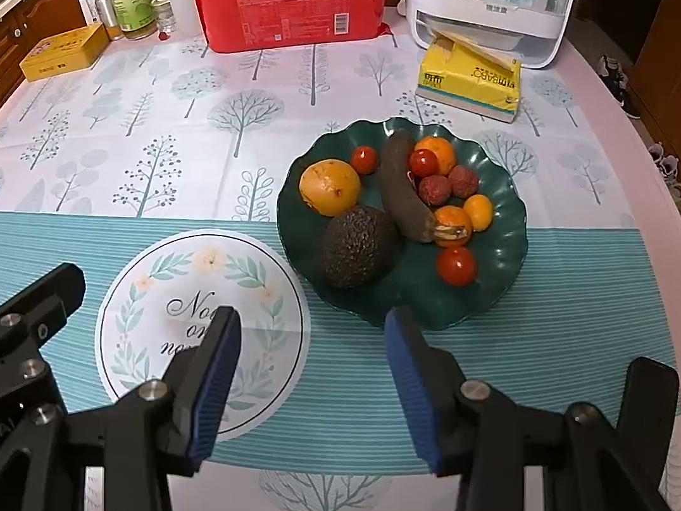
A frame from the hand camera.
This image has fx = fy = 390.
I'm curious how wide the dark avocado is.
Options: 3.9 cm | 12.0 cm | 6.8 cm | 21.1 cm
6.8 cm
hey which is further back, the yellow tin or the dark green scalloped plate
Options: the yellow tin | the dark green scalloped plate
the yellow tin
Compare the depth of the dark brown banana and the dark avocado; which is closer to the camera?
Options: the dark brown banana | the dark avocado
the dark avocado
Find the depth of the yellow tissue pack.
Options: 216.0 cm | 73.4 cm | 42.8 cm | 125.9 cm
42.8 cm
